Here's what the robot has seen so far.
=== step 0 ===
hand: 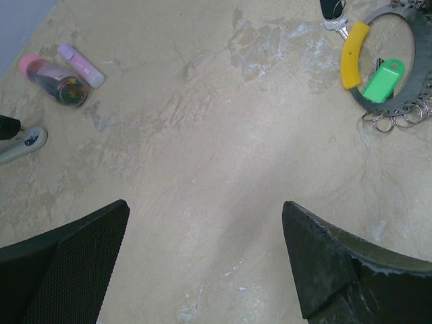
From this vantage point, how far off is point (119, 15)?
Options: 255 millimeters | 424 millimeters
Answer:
424 millimeters
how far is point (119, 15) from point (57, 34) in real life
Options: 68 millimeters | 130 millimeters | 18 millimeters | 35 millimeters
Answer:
130 millimeters
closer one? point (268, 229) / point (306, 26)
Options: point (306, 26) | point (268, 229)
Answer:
point (268, 229)
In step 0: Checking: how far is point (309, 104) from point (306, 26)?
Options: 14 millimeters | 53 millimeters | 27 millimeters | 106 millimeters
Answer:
106 millimeters
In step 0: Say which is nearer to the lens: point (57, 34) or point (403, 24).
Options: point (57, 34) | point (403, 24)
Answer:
point (403, 24)
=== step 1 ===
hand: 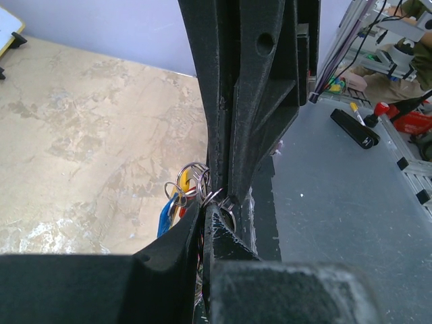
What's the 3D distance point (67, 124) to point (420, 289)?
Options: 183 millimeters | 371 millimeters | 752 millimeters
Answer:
752 millimeters
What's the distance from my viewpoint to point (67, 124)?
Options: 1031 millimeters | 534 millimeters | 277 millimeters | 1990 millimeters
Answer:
534 millimeters
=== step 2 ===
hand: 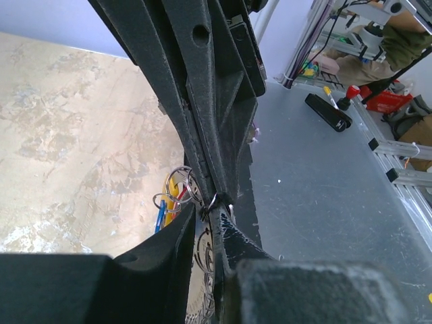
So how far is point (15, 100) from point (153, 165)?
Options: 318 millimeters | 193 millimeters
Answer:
318 millimeters
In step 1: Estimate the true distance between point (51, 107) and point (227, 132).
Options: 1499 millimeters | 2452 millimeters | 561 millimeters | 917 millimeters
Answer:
561 millimeters
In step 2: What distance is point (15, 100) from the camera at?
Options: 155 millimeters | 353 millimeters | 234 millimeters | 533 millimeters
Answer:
533 millimeters
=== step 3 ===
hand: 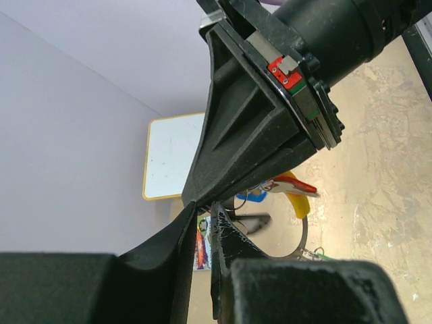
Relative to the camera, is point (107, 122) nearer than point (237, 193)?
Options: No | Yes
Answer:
No
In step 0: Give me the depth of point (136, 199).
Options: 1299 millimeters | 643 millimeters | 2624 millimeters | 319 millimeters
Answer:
319 millimeters
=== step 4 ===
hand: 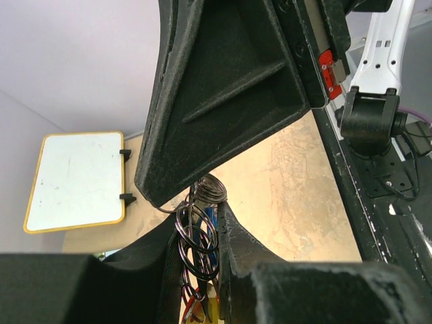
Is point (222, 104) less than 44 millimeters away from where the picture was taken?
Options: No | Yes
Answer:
No
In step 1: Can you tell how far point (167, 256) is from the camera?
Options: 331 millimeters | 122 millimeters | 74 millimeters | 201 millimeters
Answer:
74 millimeters
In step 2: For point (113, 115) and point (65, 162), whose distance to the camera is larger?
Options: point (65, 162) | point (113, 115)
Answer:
point (113, 115)
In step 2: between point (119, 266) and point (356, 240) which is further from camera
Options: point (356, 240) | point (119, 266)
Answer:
point (356, 240)
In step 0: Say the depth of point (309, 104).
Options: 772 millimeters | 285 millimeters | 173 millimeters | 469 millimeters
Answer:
285 millimeters
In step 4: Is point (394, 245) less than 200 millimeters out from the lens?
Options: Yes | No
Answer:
No
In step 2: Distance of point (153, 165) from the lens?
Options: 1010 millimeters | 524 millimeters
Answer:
524 millimeters
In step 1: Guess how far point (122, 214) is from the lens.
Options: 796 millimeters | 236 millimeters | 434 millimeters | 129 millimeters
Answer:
434 millimeters
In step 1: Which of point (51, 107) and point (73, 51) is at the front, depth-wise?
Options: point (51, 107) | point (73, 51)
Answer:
point (51, 107)
